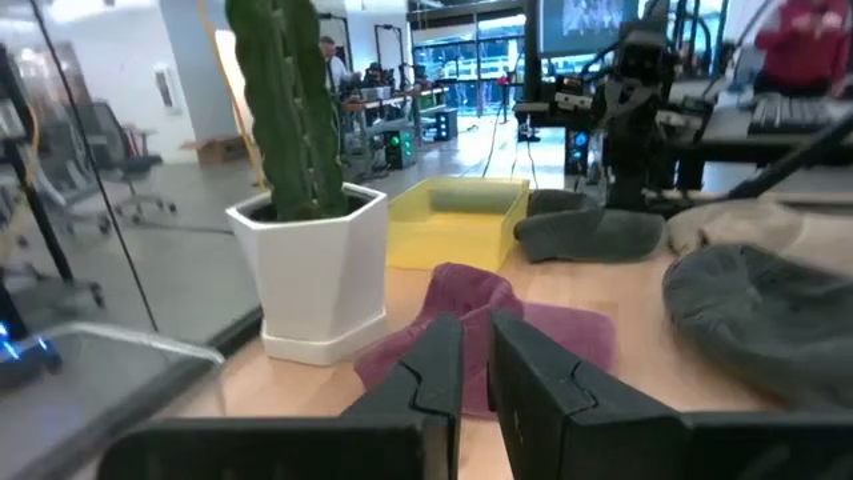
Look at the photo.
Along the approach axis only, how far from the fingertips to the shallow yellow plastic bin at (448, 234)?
416 mm
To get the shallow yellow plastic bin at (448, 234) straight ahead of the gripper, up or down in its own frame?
down
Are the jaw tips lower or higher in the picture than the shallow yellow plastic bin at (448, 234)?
lower
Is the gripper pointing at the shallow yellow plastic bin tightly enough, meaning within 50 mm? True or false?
false
